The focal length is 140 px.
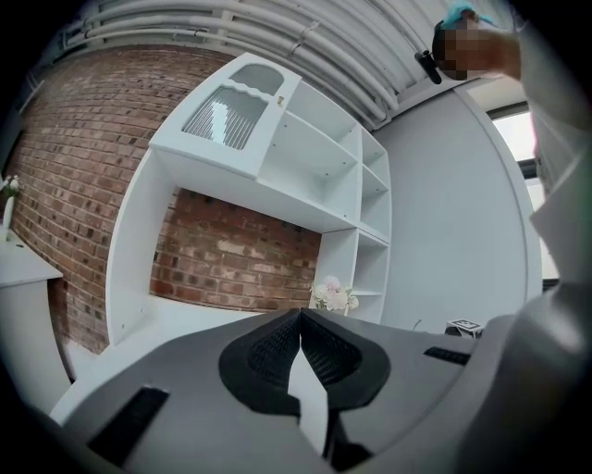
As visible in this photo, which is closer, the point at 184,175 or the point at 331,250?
the point at 184,175

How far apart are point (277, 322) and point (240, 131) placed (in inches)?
16.76

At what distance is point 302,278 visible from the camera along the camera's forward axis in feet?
2.414

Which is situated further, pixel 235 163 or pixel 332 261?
pixel 332 261

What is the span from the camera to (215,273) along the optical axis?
0.525m

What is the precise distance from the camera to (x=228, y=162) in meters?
0.284

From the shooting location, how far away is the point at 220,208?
549 mm

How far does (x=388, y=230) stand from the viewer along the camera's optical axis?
0.663 metres

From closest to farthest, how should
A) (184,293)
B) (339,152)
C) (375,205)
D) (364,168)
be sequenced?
(184,293) → (339,152) → (364,168) → (375,205)

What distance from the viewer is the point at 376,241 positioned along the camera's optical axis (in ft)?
1.984

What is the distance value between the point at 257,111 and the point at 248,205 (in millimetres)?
329

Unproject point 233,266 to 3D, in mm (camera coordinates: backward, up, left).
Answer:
(-566, -121, 273)

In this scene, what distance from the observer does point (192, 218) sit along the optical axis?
0.490 m

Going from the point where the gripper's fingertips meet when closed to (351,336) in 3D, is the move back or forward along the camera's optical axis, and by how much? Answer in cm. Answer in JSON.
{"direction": "back", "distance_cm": 4.8}

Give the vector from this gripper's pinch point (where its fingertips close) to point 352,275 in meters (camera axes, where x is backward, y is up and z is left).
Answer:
(-0.394, -0.089, -0.204)

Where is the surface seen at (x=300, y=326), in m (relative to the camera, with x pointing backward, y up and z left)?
(-0.100, -0.070, -0.002)

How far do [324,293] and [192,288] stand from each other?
51.1 cm

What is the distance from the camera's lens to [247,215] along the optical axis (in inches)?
23.94

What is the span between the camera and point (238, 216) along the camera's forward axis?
1.926 ft

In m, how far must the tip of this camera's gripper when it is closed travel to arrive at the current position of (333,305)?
0.353

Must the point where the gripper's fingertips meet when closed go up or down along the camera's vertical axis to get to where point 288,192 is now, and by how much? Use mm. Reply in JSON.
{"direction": "up", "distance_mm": 182}

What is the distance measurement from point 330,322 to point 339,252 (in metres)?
0.534

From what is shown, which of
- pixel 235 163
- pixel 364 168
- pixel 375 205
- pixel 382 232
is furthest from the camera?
pixel 375 205

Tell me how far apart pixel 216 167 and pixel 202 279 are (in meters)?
0.440

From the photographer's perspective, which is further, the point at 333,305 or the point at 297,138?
the point at 297,138

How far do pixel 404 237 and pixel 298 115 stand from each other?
1.034 m

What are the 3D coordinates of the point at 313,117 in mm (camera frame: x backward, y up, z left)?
(-631, 669, -88)
